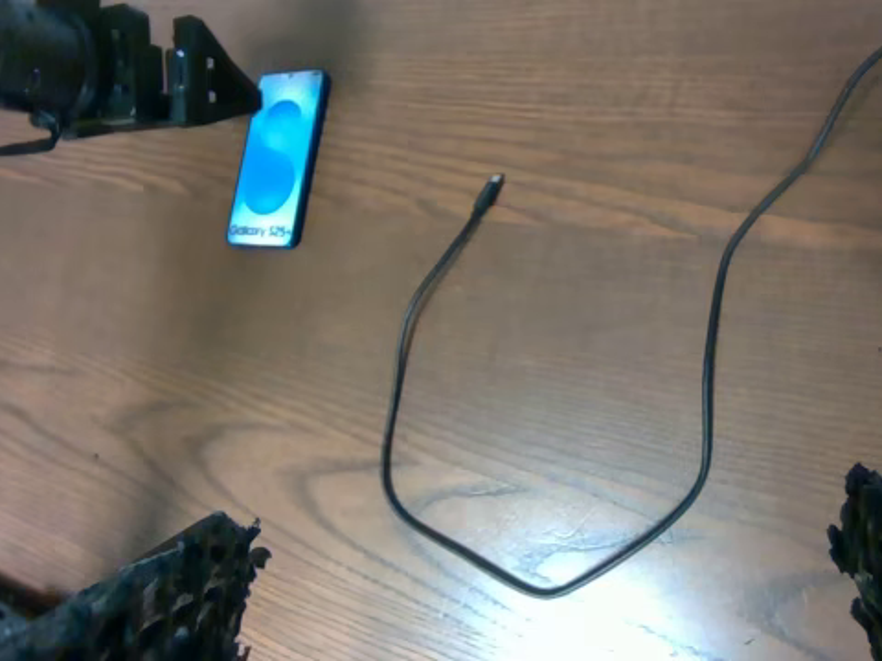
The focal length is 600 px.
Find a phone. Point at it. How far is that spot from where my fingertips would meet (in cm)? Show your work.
Where the fingertips would meet: at (518, 547), depth ~ 9.5 cm
Phone: at (265, 223), depth ~ 49.2 cm
Ahead = object depth - fingertip depth = 49.2 - 9.5 = 39.7 cm
Right of the fingertips ~ -21.0 cm
Down from the fingertips ~ -12.2 cm
Straight-line distance = sqrt(ahead**2 + right**2 + down**2) = sqrt(39.7**2 + (-21.0)**2 + (-12.2)**2) = 46.5 cm
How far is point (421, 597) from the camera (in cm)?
40.7
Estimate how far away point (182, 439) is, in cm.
50.1
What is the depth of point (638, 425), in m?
0.374
